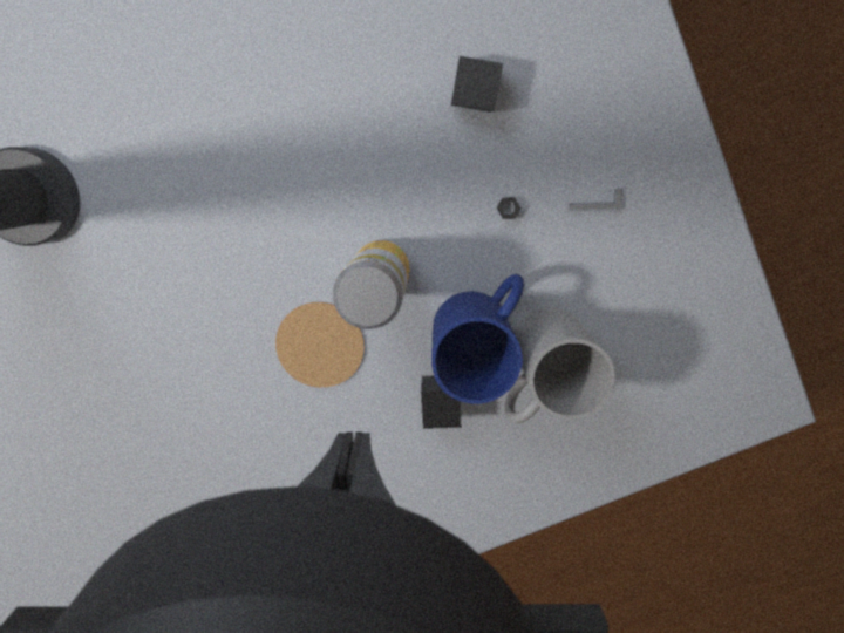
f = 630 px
### Could you work out how far sideways the hand has to go to line up with the block at (438, 406)?
[A] 41 mm right
[B] 41 mm left
[A]

### The gripper should point straight at the cube at (476, 83). How far must it move in each in-plane direction?
[A] 71 mm left, then 138 mm up
[B] 71 mm right, then 138 mm down
[C] 71 mm left, then 138 mm down
[D] 71 mm right, then 138 mm up
[D]

### How far forward of the tool tip is the coaster at (319, 345), along the tool axis?
[A] 928 mm
[B] 429 mm
[B]

### From the tips of the fingers, how far is it to the point at (482, 96)?
[A] 418 mm
[B] 86 mm
[C] 146 mm
[D] 247 mm
[A]

